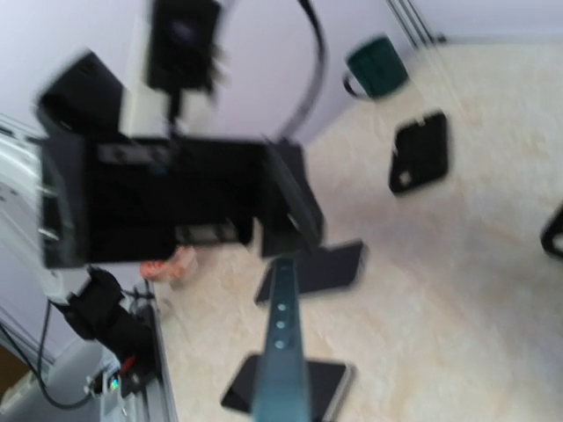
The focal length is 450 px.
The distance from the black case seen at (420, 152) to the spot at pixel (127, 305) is 581 millimeters.
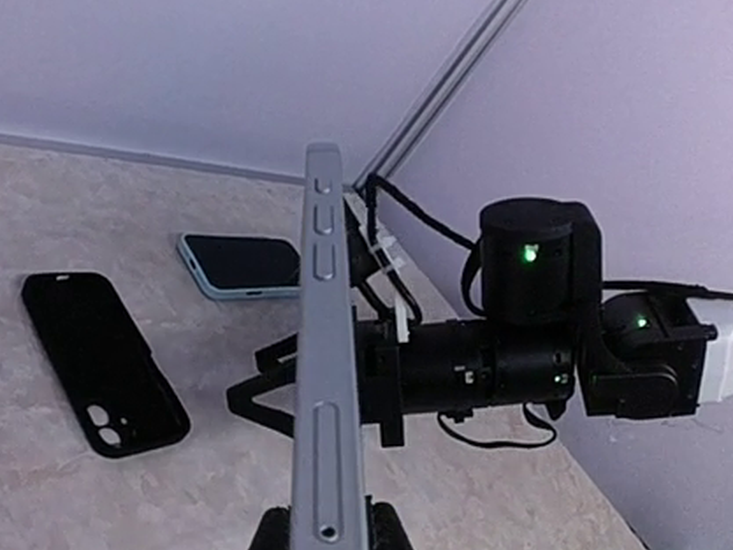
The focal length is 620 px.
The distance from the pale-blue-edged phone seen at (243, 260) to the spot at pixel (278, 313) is 62 millimeters.
